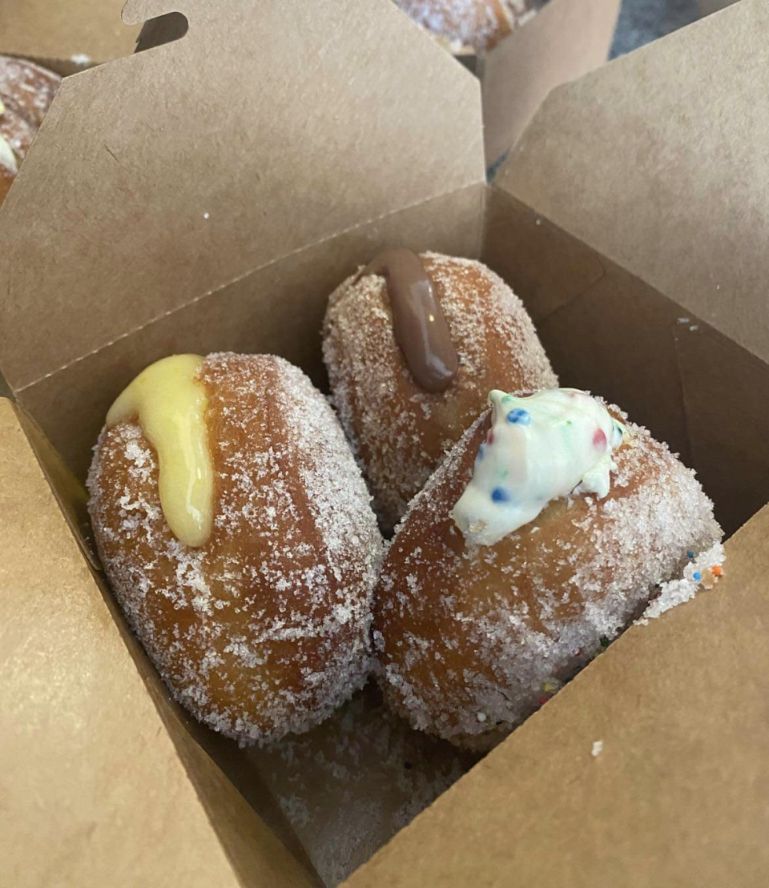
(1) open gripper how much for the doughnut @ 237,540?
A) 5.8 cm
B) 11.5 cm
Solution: A)
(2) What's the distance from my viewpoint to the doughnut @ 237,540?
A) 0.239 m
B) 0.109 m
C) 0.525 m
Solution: A)
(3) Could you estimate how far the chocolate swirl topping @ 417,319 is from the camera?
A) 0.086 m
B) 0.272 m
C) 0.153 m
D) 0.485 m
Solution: B)
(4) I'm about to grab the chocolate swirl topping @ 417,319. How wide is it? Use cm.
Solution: 1.2 cm
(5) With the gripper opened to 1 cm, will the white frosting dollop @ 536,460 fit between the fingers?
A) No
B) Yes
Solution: A)
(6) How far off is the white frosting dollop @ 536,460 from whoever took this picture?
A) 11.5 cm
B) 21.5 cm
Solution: B)
